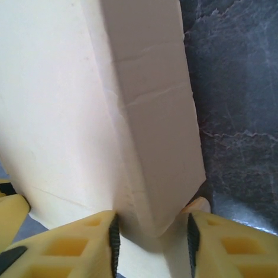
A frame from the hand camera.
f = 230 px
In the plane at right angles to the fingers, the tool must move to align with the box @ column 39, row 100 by 5 cm left and 4 cm up.
